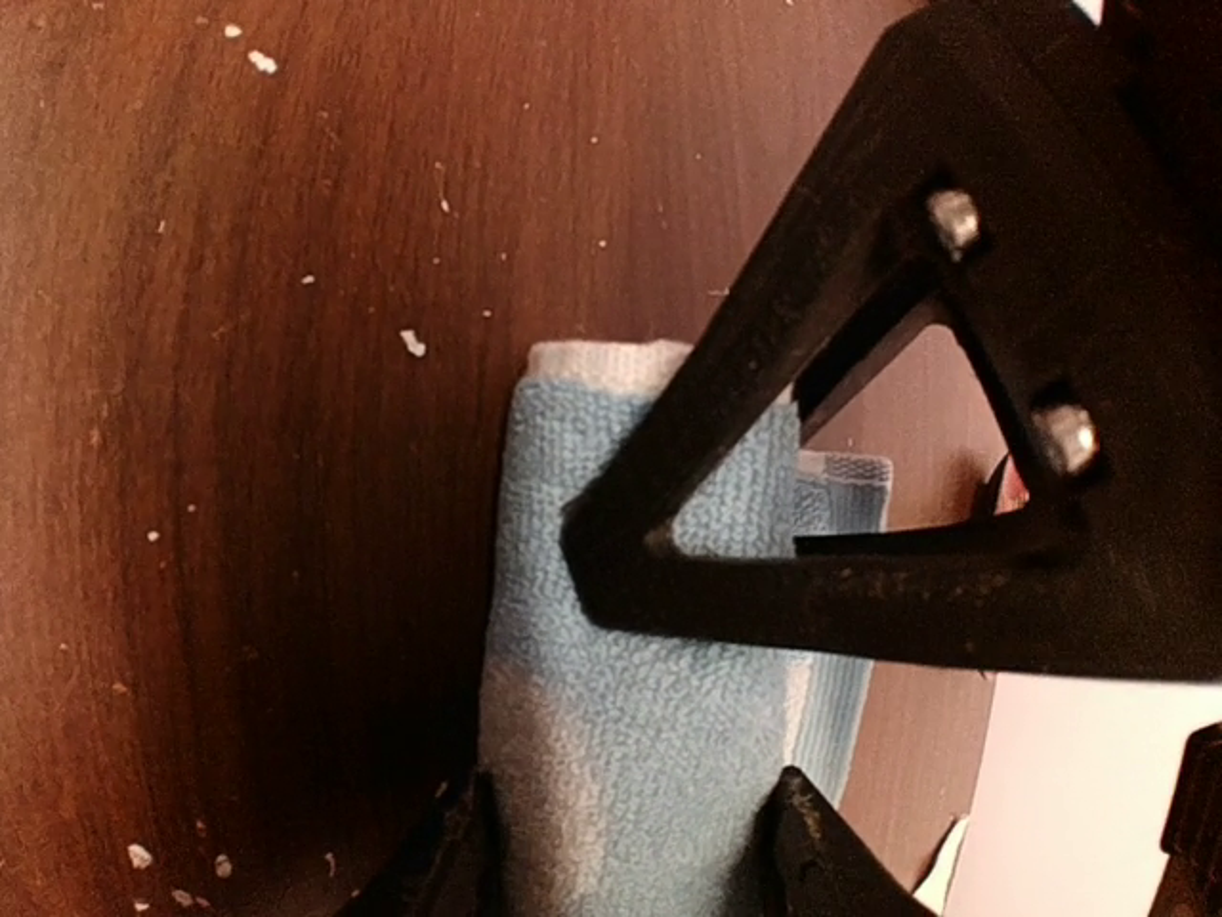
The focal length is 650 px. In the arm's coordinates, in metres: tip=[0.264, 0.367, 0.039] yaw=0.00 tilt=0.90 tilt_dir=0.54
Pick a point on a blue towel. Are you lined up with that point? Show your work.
Blue towel: pixel (634, 753)
Spot straight below the gripper: (630, 801)
Gap right in the image ≈ -0.010 m
Gap up in the image ≈ 0.016 m
Image right, in the arm's axes = (cos(yaw), sin(yaw)) = (cos(0.00), sin(0.00)) = (1.000, 0.000)
Image up, in the arm's axes = (-sin(yaw), cos(yaw)) = (0.000, 1.000)
Move = gap right · image right + gap up · image up = -0.010 · (1.000, 0.000) + 0.016 · (0.000, 1.000) = (-0.010, 0.016) m
Target = tip + move = (0.264, 0.367) + (-0.010, 0.016) = (0.254, 0.383) m
Length of the move = √((-0.010)² + 0.016²) = 0.019 m
Lined up (within 0.02 m)? 0.019 < 0.02, so yes
